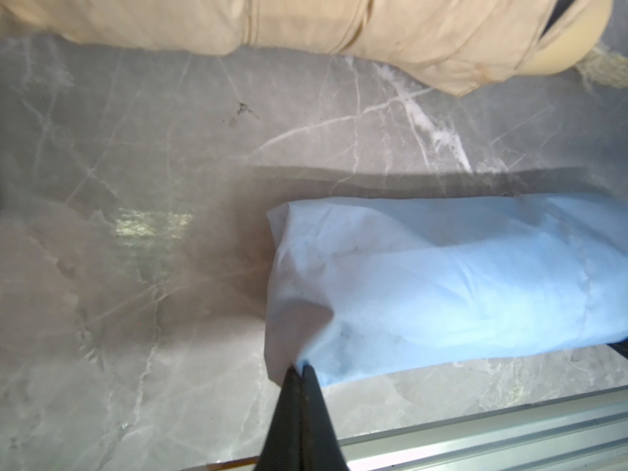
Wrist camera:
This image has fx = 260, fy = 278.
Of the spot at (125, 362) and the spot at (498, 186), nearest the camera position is the spot at (125, 362).
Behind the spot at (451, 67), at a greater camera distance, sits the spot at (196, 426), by 0.040 m.
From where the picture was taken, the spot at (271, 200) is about 0.111 m away.
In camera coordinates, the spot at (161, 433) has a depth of 0.126 m.
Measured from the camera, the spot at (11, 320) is 0.096 m away.
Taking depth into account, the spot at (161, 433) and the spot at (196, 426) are 0.016 m apart.
